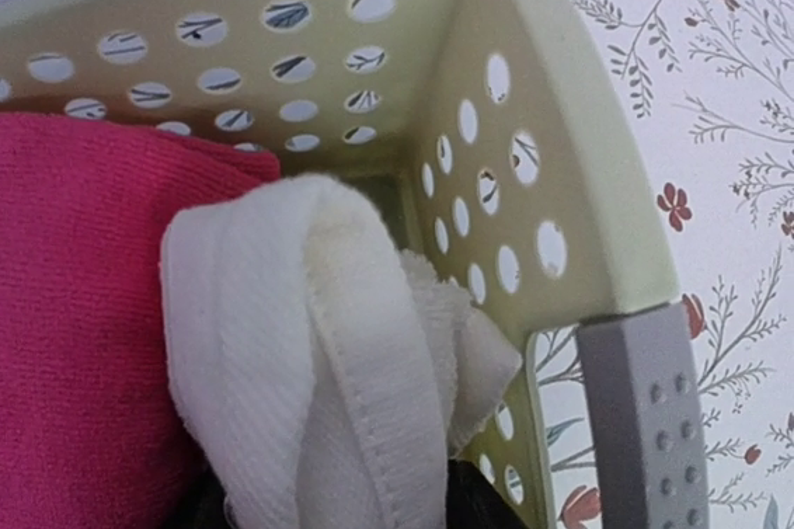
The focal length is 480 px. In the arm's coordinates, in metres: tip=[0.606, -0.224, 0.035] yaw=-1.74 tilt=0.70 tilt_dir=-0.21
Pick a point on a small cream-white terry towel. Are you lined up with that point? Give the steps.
Small cream-white terry towel: at (334, 371)
Going straight down, the gripper lands at: (342, 483)
Error right in the picture ≈ -0.002 m
Error up in the picture ≈ 0.025 m
Picture right, in the arm's axes = (cos(yaw), sin(yaw)) = (cos(-1.74), sin(-1.74)) = (-0.168, -0.986)
Picture up, in the arm's axes = (-sin(yaw), cos(yaw)) = (0.986, -0.168)
Move = error right × picture right + error up × picture up = -0.002 × (-0.168, -0.986) + 0.025 × (0.986, -0.168) = (0.025, -0.002) m
Target = tip + move = (0.606, -0.224) + (0.025, -0.002) = (0.631, -0.226) m
Distance to move = √(0.025² + (-0.002)²) = 0.025 m
Lined up (within 0.02 m)? 0.025 ≥ 0.02, so no
